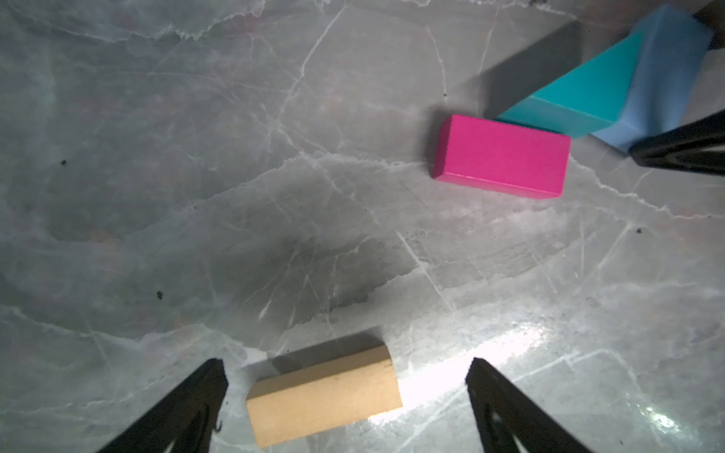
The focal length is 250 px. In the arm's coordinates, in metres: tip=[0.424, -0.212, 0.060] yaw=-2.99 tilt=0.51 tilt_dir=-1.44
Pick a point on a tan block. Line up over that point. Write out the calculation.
Tan block: pixel (326, 399)
Going straight down, the gripper lands at: (352, 328)
Gap right in the picture ≈ -0.013 m
Gap up in the picture ≈ -0.028 m
Picture right, in the arm's axes = (cos(yaw), sin(yaw)) = (cos(-2.99), sin(-2.99)) = (-0.989, -0.151)
Picture up, in the arm's axes = (-sin(yaw), cos(yaw)) = (0.151, -0.989)
Move = gap right × picture right + gap up × picture up = -0.013 × (-0.989, -0.151) + (-0.028) × (0.151, -0.989) = (0.009, 0.030) m
Goal = tip + move = (0.424, -0.212) + (0.009, 0.030) = (0.433, -0.182) m
Length of the move = √(0.009² + 0.030²) = 0.031 m
Lined up to begin with (within 0.02 m)? 0.031 ≥ 0.02, so no
